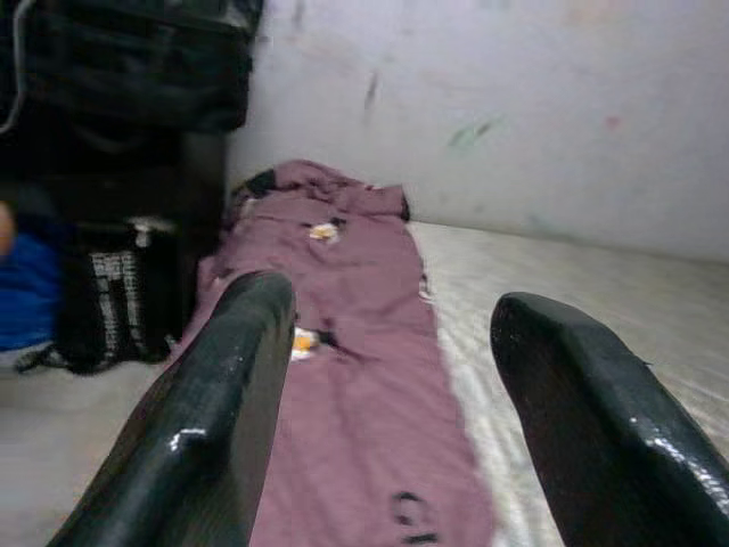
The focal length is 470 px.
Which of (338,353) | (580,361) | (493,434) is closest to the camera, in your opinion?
(580,361)

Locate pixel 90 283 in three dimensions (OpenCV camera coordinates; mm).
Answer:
(-646, 27, 1090)

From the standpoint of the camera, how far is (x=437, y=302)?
0.972m

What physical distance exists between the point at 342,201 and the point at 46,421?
87.0 cm

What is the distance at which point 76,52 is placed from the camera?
868 millimetres

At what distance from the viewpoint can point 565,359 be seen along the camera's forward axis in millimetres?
71

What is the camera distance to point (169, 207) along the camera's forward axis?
1051 millimetres

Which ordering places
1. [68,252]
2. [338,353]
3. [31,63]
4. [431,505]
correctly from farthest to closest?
[68,252], [31,63], [338,353], [431,505]

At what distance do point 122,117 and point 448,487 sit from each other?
0.885 metres

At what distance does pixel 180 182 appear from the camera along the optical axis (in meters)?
1.022

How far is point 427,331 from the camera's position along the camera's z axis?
0.831 metres

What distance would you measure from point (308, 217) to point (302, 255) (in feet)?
0.664

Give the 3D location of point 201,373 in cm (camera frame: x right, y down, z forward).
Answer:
(-2.2, 1.4, 6.2)

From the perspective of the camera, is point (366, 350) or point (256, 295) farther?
point (366, 350)

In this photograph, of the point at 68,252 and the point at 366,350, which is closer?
the point at 366,350

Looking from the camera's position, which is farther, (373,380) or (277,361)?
(373,380)

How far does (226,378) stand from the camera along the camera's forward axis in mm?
62

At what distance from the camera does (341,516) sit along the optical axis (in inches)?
18.62

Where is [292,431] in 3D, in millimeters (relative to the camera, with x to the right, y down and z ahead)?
(-90, 198, 576)

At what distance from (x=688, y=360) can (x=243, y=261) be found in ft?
3.001

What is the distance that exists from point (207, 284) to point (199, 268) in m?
0.068

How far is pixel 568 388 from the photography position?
0.070 m

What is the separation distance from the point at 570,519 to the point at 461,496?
48.8 centimetres
